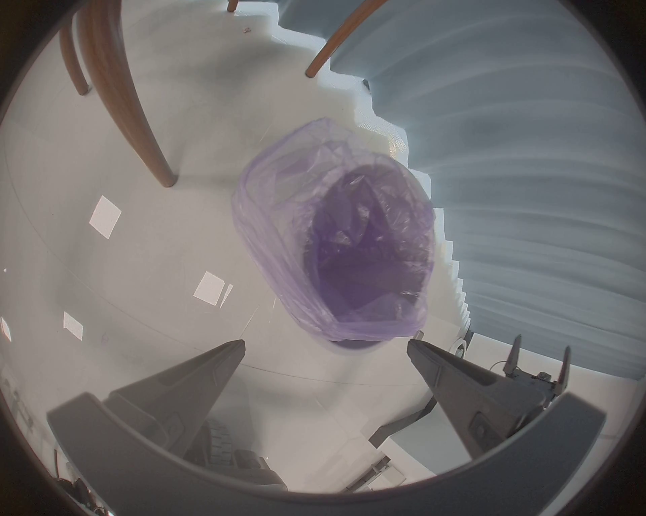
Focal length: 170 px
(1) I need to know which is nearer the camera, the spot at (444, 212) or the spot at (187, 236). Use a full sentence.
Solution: Of the spot at (444, 212) and the spot at (187, 236), the lower depth value goes to the spot at (187, 236).
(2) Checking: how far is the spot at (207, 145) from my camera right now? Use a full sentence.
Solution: The depth of the spot at (207, 145) is 10.1 inches.
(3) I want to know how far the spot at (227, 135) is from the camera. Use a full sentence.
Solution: The z-distance from the camera to the spot at (227, 135) is 10.7 inches.
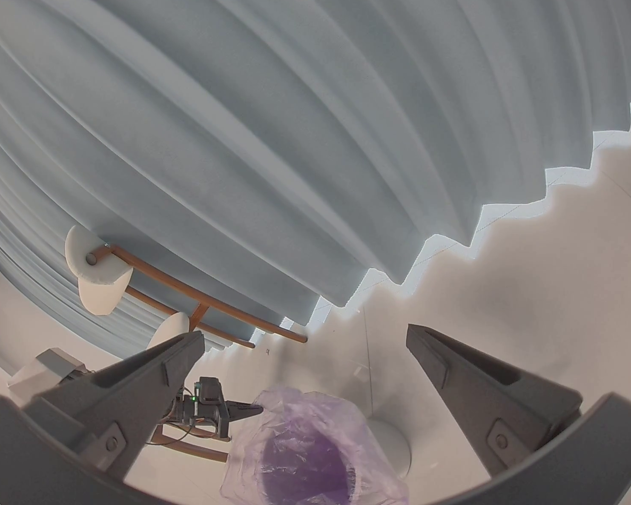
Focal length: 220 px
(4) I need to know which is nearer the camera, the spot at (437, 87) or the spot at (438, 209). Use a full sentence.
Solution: Of the spot at (437, 87) and the spot at (438, 209), the lower depth value goes to the spot at (437, 87).
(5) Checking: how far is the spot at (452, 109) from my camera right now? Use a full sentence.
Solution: The depth of the spot at (452, 109) is 11.4 inches.
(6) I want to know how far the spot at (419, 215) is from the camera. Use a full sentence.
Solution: The z-distance from the camera to the spot at (419, 215) is 20.3 inches.
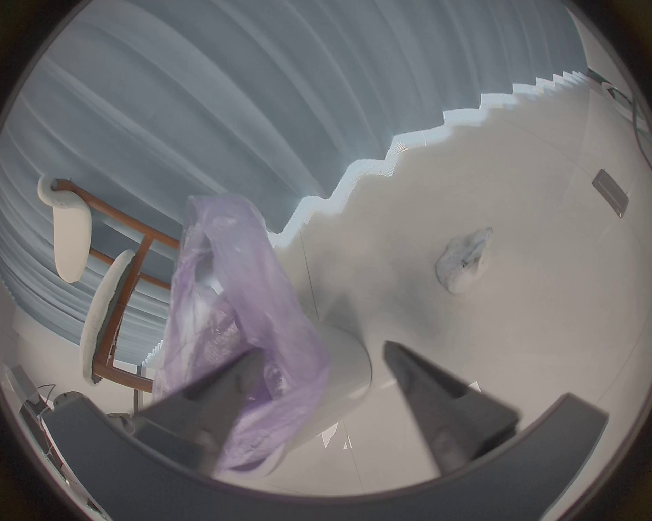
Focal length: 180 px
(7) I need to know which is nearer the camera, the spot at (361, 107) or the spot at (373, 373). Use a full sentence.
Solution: Of the spot at (361, 107) and the spot at (373, 373), the lower depth value goes to the spot at (373, 373).
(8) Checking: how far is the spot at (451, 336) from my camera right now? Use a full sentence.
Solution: The depth of the spot at (451, 336) is 9.2 inches.
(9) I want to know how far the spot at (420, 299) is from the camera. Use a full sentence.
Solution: The z-distance from the camera to the spot at (420, 299) is 11.5 inches.
